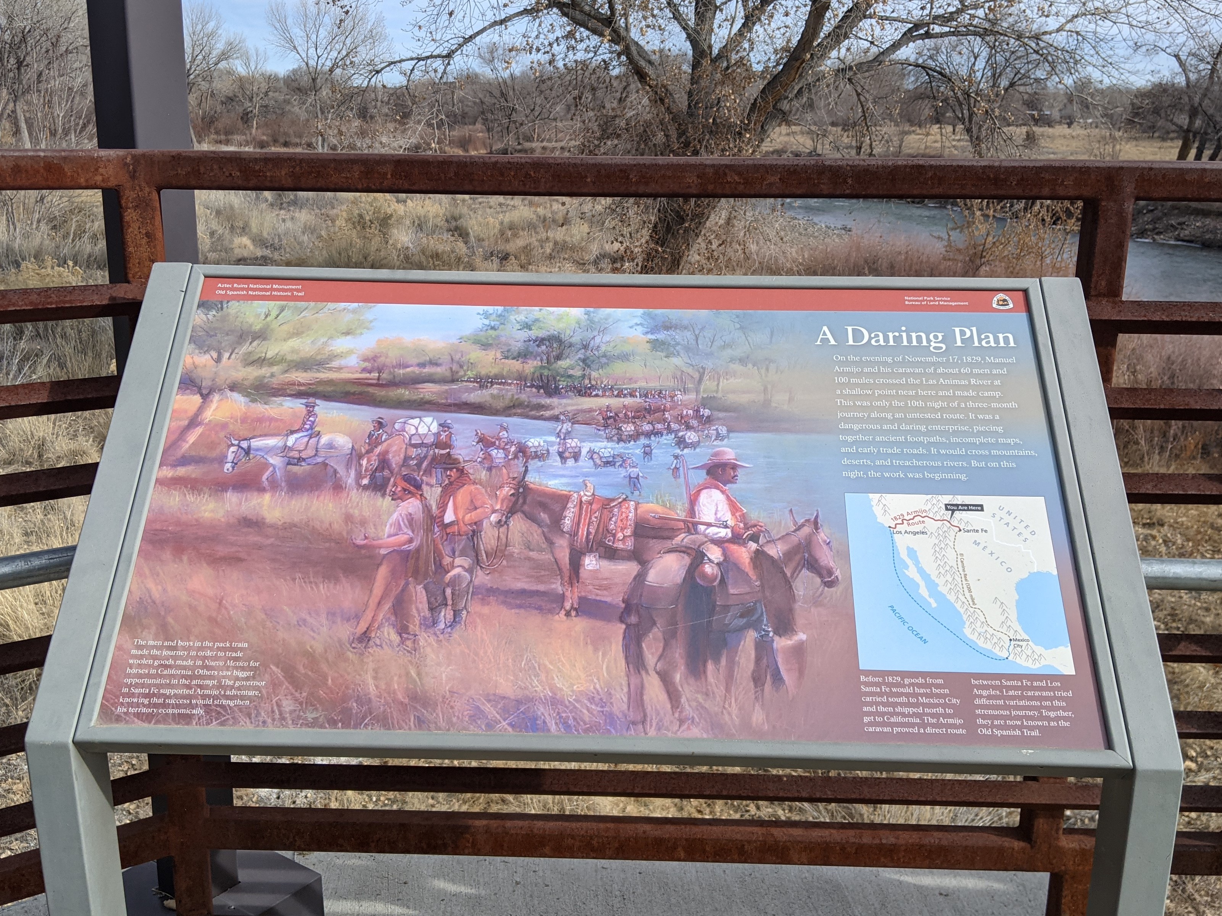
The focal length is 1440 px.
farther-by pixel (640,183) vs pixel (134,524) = 1 ft.
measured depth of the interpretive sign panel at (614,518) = 5 ft.
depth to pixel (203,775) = 6 ft.
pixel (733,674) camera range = 4 ft.
